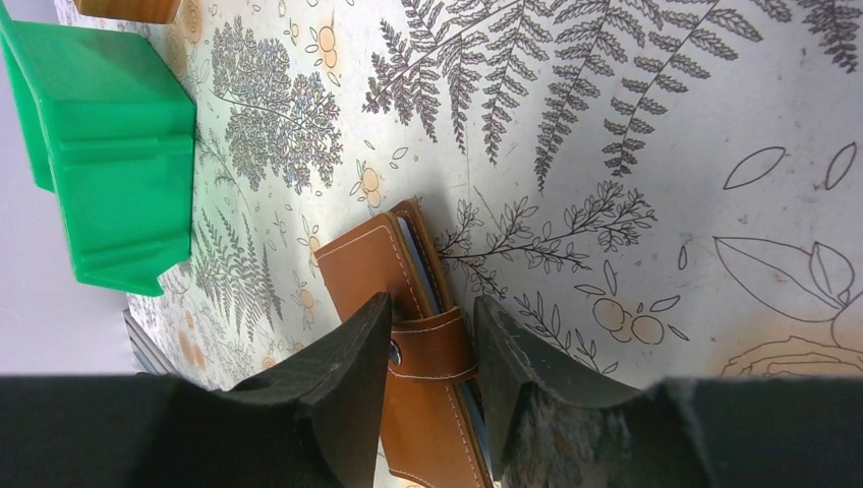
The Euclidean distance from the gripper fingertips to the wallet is 2.3 centimeters.
